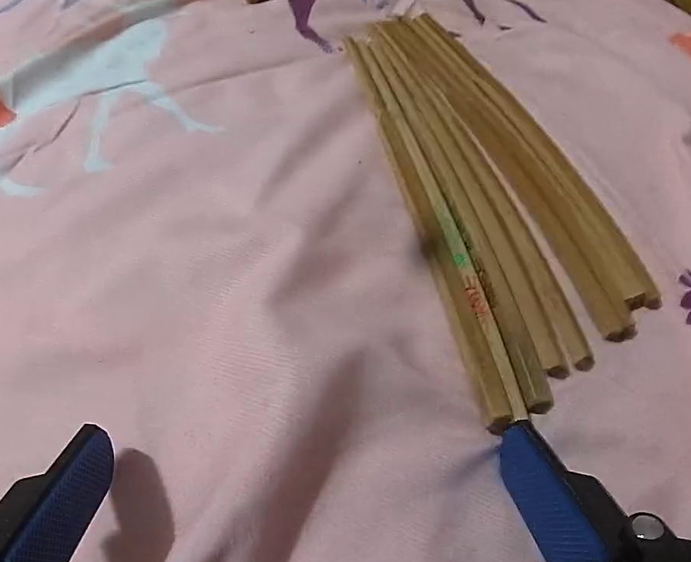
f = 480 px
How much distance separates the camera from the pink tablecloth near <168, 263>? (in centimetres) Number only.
14.7
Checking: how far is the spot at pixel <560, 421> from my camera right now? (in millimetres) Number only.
116
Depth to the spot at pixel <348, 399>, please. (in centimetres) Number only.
12.1
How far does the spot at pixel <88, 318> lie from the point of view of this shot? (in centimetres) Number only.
13.4
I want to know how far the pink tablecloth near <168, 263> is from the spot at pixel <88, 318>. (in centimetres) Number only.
3.2
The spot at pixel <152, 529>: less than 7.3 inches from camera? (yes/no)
Yes.
